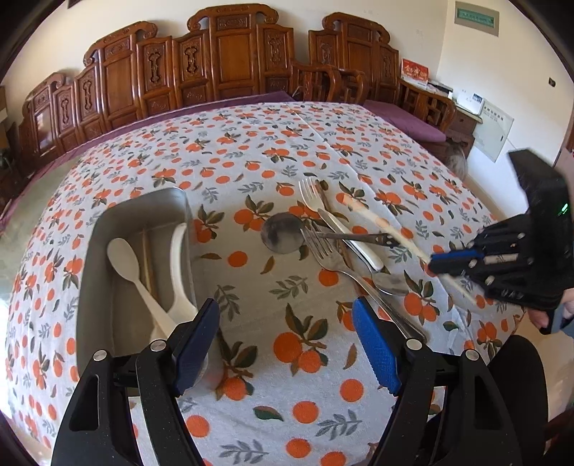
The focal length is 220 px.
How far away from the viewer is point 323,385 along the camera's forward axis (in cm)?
15.4

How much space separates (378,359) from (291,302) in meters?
0.13

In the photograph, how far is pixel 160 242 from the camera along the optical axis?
236mm

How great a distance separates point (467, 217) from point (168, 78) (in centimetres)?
144.3

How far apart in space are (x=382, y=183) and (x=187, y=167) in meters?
0.34

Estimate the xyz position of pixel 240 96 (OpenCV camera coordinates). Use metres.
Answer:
(-0.267, -0.855, 1.054)

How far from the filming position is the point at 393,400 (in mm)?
141

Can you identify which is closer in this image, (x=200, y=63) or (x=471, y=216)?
(x=471, y=216)

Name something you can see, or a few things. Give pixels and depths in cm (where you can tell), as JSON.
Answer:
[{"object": "metal tray", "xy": [104, 229], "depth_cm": 19.6}, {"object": "purple bench", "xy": [412, 118], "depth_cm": 98.4}, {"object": "orange-print cloth", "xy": [250, 151], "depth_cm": 38.2}, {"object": "metal spoon", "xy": [282, 233]}, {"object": "chopstick", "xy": [380, 222], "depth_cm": 27.6}, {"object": "metal fork", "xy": [333, 256], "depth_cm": 23.8}]

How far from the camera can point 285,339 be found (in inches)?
7.08

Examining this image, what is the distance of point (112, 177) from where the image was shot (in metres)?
0.34

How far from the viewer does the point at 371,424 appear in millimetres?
129

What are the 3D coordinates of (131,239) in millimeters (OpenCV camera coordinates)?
(-202, -6, 236)

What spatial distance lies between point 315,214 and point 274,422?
238mm

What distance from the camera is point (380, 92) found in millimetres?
1188

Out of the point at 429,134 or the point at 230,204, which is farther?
the point at 429,134

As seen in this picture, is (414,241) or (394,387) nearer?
(394,387)

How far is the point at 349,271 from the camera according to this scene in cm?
22.5
